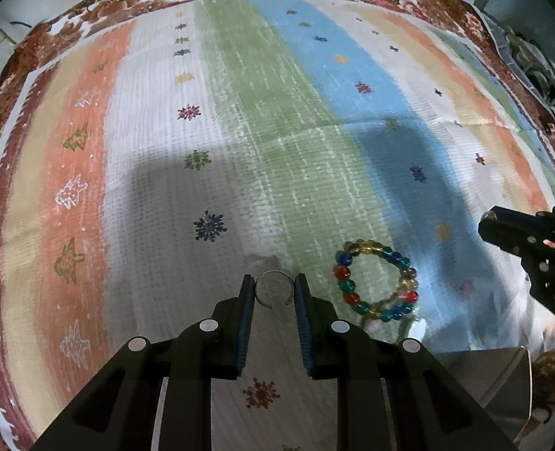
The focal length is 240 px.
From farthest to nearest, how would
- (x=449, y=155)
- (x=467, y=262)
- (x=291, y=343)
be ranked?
(x=449, y=155)
(x=467, y=262)
(x=291, y=343)

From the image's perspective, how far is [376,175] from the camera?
0.607ft

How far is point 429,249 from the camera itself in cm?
16.9

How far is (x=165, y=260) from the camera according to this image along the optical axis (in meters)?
0.15

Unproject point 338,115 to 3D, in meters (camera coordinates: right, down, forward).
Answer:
(0.058, -0.105, 0.203)

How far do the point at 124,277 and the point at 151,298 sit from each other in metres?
0.03

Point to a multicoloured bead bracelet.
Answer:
(376, 280)

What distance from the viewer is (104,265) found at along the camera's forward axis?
0.14 metres

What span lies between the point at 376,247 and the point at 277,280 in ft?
0.26

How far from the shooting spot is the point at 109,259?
14.0 centimetres

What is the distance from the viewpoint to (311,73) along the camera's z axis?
0.730 feet

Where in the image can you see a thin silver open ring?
[274, 287]

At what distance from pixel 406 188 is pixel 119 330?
0.25 meters

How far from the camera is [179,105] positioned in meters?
0.19

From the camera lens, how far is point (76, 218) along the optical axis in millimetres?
147

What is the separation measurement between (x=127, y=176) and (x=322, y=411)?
233 mm

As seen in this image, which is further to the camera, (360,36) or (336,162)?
(360,36)

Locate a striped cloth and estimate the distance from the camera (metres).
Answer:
[231,125], 0.188 metres

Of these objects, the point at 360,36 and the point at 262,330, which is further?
the point at 360,36

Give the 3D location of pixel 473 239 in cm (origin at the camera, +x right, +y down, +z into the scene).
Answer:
(19.7, 1.4, 17.5)
